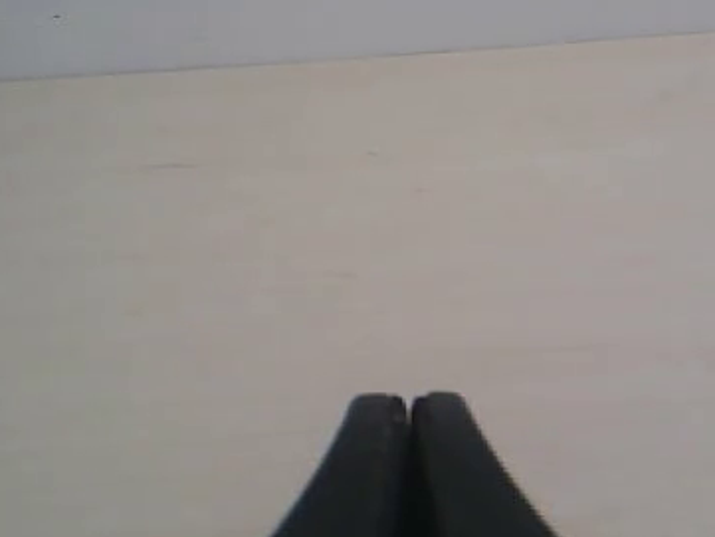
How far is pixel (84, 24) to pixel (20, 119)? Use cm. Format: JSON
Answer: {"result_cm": 8.2}
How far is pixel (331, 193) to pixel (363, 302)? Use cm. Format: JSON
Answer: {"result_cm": 9.9}
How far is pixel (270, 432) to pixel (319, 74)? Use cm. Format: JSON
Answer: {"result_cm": 33.9}
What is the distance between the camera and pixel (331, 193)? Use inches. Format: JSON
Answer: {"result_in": 20.8}
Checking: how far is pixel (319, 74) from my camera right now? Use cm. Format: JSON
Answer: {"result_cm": 66.0}
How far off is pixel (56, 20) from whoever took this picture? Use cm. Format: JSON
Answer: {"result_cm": 64.7}
